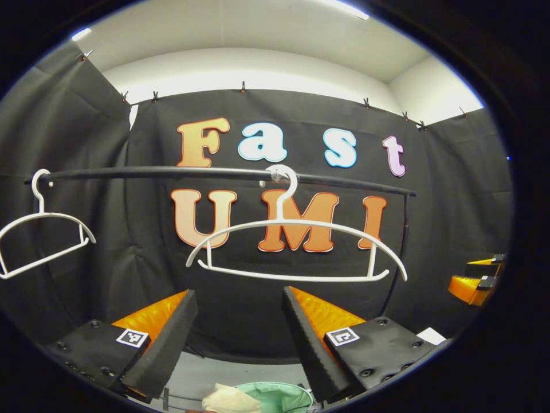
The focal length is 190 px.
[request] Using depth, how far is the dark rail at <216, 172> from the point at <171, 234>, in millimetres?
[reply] ~808 millimetres.
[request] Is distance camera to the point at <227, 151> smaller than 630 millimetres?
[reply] Nope.
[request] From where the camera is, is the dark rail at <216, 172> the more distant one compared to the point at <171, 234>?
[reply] Nope.
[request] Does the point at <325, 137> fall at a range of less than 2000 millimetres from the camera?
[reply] Yep.
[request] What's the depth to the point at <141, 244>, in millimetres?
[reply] ~781 millimetres.
